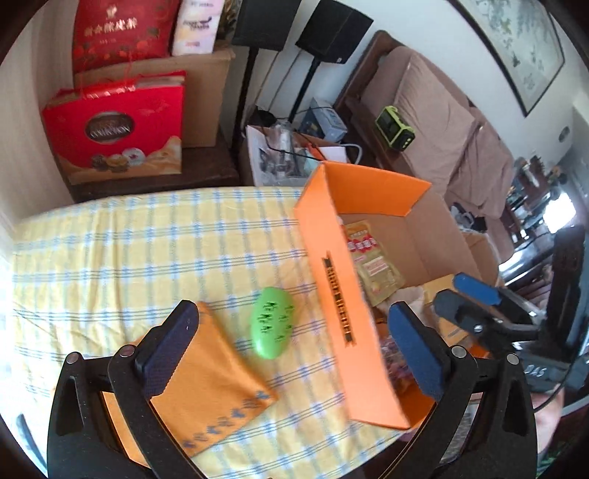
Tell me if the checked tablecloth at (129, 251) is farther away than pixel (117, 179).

no

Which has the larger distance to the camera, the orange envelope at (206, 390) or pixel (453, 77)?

That's pixel (453, 77).

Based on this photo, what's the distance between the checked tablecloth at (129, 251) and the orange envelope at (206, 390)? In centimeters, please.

It's about 17.1 cm.

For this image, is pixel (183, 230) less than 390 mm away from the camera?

yes

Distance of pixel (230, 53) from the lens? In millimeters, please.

About 382 mm from the camera.

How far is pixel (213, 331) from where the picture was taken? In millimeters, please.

Approximately 197 mm.

